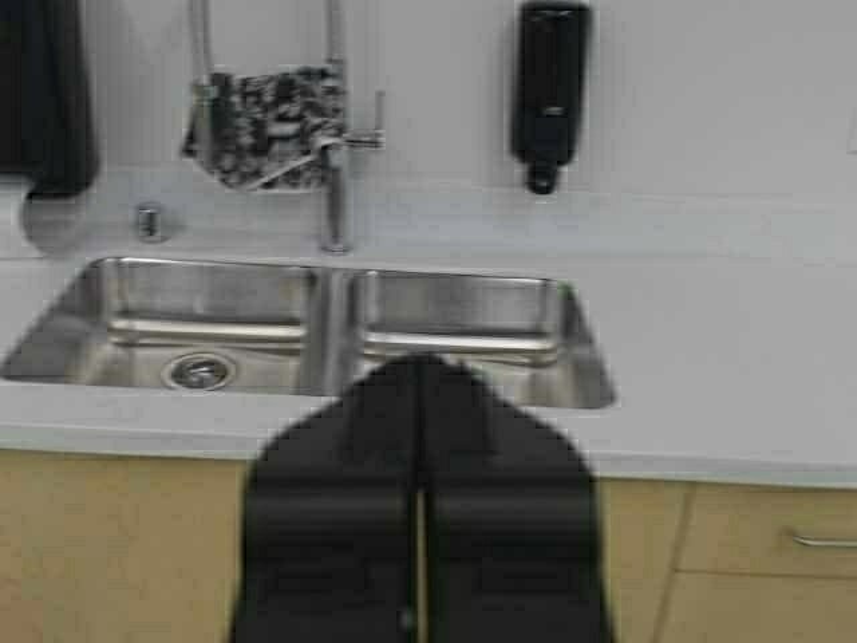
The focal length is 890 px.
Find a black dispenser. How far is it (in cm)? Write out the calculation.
Location: (555, 27)
Edges: (517, 95), (581, 99)
Size in pixels = √((581 − 517)² + (99 − 95)²) = 64 px
Physical size ≈ 8.8 cm
Depth = focal length × physical size ÷ size in pixels = 890 × 8.8 ÷ 64 = 122.4 cm
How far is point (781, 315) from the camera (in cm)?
123.1
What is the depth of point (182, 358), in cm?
130.8
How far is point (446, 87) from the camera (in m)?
1.293
